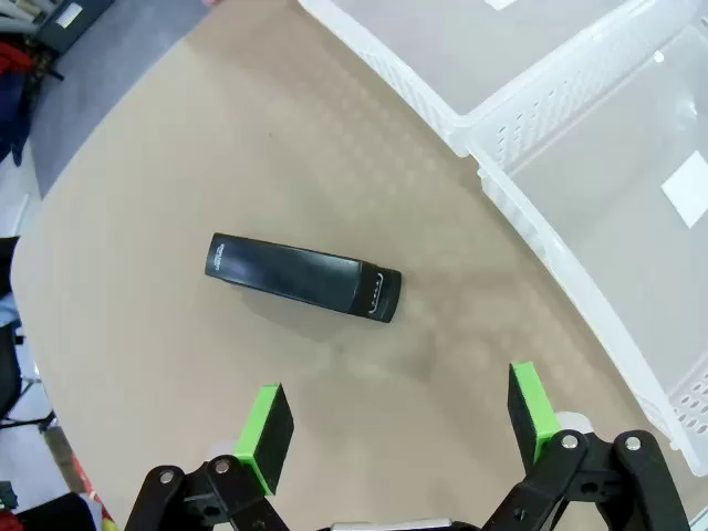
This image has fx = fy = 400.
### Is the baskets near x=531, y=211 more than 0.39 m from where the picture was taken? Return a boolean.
false

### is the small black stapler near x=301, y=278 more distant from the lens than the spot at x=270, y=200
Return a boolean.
false

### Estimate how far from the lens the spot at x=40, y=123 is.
around 1.795 m

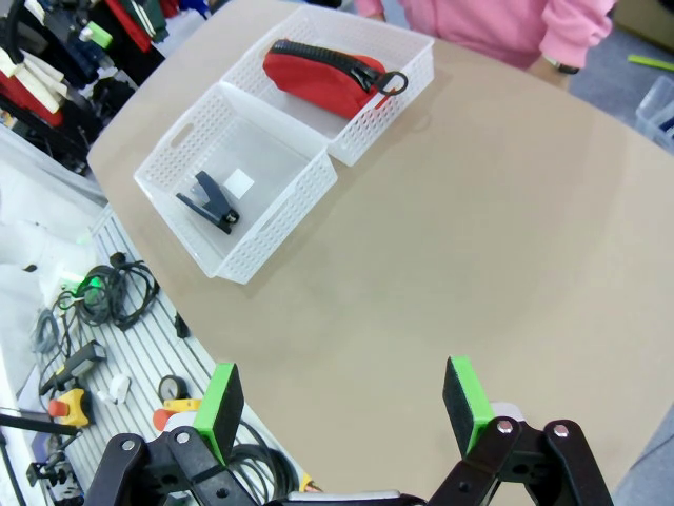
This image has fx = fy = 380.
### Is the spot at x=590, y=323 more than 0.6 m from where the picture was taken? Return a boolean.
false

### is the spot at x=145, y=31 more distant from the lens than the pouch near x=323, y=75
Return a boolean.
true

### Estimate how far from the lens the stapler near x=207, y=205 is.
around 0.541 m

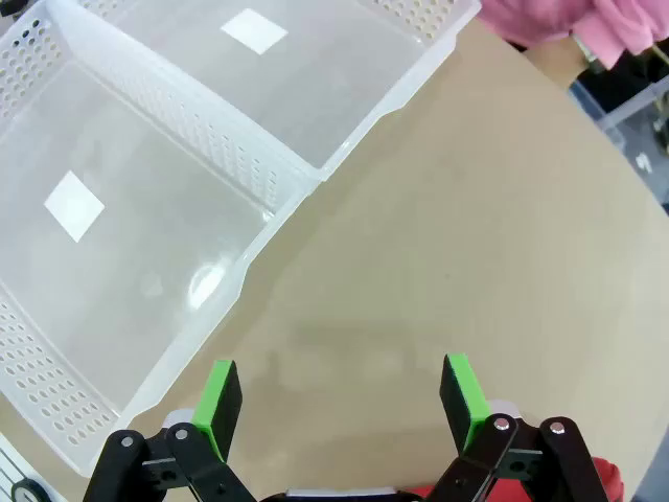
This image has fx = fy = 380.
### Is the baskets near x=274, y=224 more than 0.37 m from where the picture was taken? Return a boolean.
false

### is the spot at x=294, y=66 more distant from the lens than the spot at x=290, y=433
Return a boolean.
true

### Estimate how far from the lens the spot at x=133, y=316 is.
around 0.238 m

